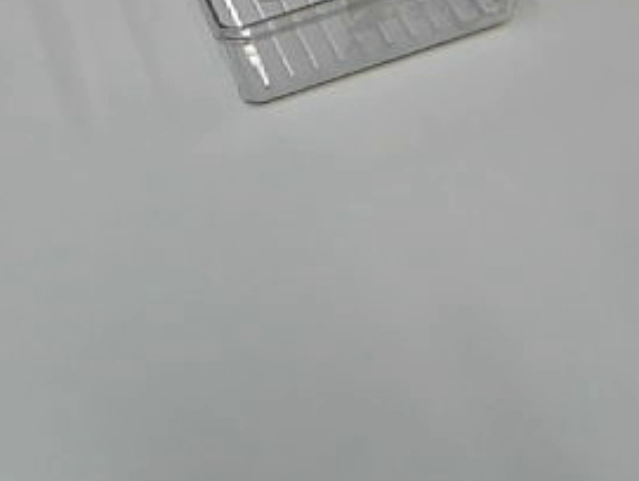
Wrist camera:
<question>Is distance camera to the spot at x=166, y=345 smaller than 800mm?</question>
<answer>Yes</answer>
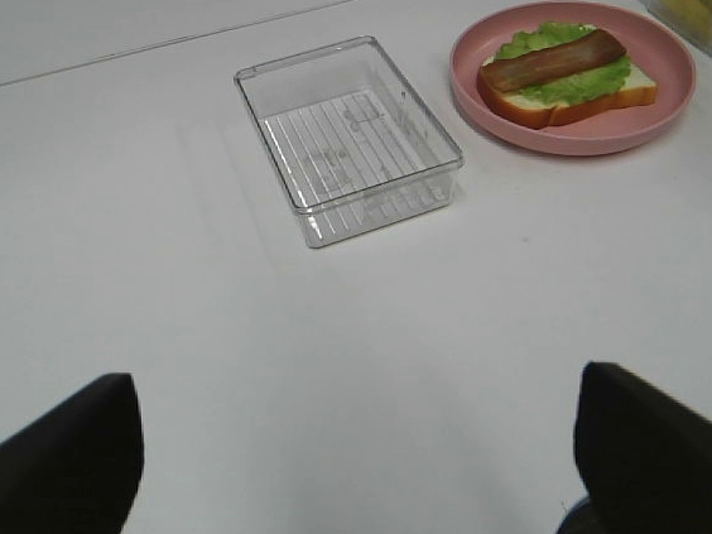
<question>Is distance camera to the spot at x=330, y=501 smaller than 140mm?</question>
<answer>No</answer>
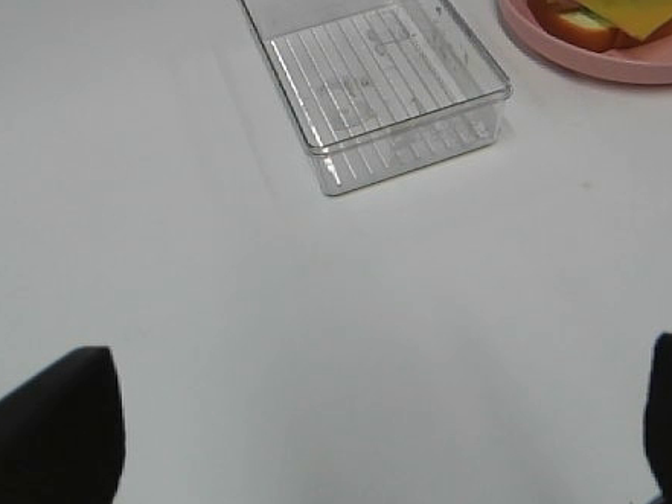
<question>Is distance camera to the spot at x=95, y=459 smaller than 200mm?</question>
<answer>Yes</answer>
